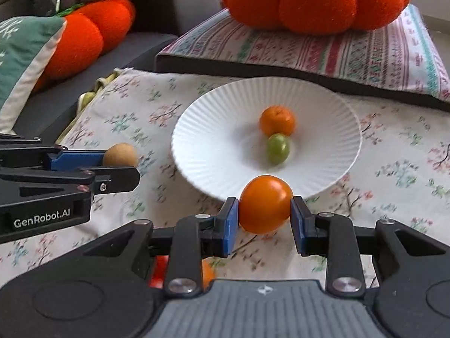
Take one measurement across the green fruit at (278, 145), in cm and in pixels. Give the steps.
True span ~ 3.4 cm
Opposite edges: (278, 133), (278, 164)
Span in pixels = 164 - 133 = 31 px
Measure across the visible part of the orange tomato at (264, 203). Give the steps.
True span ~ 3.1 cm
Opposite edges: (260, 233), (268, 175)
Span in pixels = sqrt((268 - 260)**2 + (233 - 175)**2) = 59 px
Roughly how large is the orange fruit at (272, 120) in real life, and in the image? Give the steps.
True span ~ 4.3 cm
Opposite edges: (259, 121), (295, 120)
Span in pixels = sqrt((295 - 259)**2 + (121 - 120)**2) = 36 px
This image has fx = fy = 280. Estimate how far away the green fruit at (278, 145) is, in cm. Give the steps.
Depth = focal length * true span / span in pixels = 280 * 3.4 / 31 = 30.7 cm
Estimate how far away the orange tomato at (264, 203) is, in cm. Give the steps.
Depth = focal length * true span / span in pixels = 280 * 3.1 / 59 = 14.7 cm
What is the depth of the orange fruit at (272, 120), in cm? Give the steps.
Depth = focal length * true span / span in pixels = 280 * 4.3 / 36 = 33.4 cm
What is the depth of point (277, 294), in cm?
5.4
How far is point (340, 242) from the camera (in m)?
0.078
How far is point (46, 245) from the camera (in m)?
0.238
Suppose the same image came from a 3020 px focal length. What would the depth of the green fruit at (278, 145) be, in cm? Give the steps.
Depth = focal length * true span / span in pixels = 3020 * 3.4 / 31 = 331.2 cm
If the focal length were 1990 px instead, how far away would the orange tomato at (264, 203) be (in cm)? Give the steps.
Depth = focal length * true span / span in pixels = 1990 * 3.1 / 59 = 104.6 cm
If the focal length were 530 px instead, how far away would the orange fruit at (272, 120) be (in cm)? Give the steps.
Depth = focal length * true span / span in pixels = 530 * 4.3 / 36 = 63.3 cm
